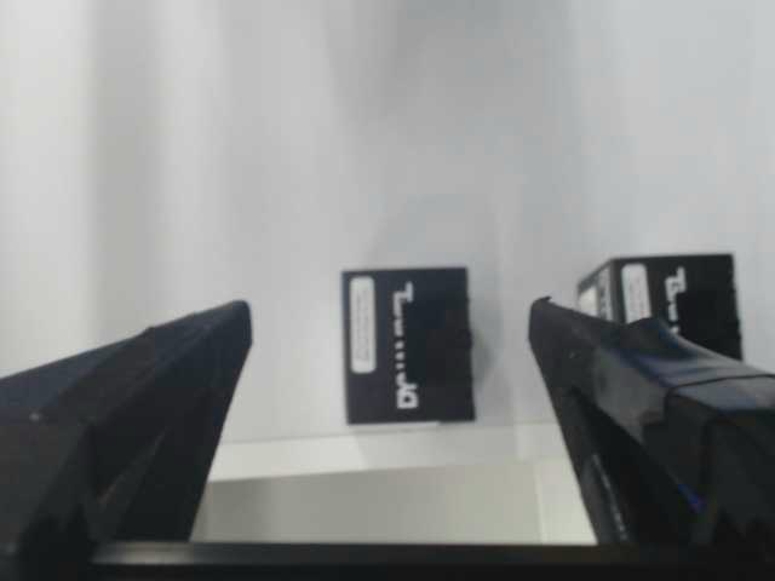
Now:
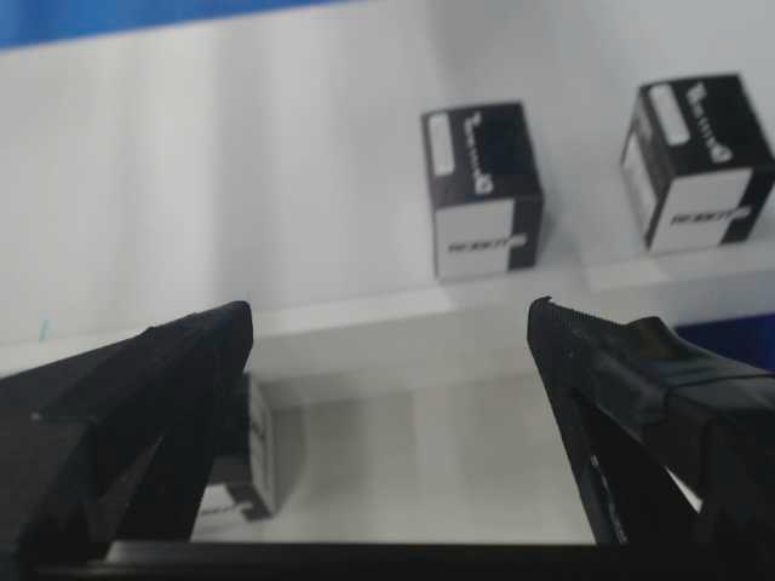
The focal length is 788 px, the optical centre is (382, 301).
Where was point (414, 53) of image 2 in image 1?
[348, 76]
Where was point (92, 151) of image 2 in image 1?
out of view
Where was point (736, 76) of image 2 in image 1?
[729, 256]
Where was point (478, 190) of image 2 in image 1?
[401, 404]
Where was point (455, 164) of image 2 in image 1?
[377, 359]
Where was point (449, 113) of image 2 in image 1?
[377, 277]
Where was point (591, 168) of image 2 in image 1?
[542, 288]
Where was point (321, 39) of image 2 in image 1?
[229, 35]
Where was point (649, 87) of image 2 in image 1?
[622, 261]
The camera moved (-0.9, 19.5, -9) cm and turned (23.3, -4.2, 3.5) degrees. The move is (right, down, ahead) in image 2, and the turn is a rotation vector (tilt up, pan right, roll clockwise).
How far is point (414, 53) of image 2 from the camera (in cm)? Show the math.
In image 1: (348, 76)
Lens distortion: small
Corrected for the turn = (348, 76) rotated by (-23.3, 4.2, -3.5) degrees = (403, 403)
Disparity in y = 403 − 53 = 350 px
Pixels from centre = 403 − 301 = 102 px
Depth = (focal length × move down − pixels from centre × move ahead) ÷ disparity = (788 × 19.5 − 102 × (-9)) ÷ 350 = (15366 − (-918)) ÷ 350 = 16284 ÷ 350 = 46.5 cm
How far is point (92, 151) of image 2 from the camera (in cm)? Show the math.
In image 1: out of view, so can't triangulate
Estimated depth ≈ 44.7 cm
